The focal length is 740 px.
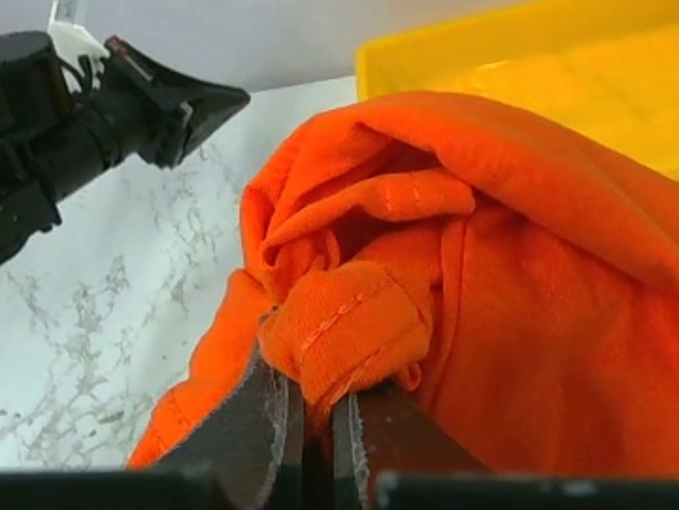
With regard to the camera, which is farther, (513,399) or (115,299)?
(115,299)

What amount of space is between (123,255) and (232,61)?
25.7 centimetres

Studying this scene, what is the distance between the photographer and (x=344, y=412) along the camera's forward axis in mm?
96

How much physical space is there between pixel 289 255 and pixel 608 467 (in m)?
0.074

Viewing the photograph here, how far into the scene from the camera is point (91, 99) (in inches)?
21.88

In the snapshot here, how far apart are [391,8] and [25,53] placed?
0.417 m

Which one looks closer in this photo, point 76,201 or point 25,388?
point 25,388

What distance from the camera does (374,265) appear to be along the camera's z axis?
11.6 cm

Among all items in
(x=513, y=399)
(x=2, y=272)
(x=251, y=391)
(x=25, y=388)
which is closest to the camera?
(x=251, y=391)

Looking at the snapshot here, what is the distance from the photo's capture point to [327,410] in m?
0.097

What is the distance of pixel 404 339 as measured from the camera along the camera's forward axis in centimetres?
10.9

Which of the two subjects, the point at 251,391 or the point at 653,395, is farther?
the point at 653,395

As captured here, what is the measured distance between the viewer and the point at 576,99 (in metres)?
0.731

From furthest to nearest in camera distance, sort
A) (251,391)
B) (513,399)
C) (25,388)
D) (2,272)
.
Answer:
(2,272) > (25,388) > (513,399) > (251,391)

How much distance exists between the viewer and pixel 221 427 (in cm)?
9.1

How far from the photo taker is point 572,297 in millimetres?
147

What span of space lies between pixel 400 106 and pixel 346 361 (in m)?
0.062

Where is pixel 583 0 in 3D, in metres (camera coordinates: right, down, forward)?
(0.244, -0.253, 0.727)

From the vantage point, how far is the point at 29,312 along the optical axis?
77.6 cm

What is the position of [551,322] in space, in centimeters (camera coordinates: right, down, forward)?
(4.2, 1.3, 14.5)

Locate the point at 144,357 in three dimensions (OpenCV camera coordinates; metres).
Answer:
(-0.186, 0.098, 0.702)

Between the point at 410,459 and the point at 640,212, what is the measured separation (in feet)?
0.291

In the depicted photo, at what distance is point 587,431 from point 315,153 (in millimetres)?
77
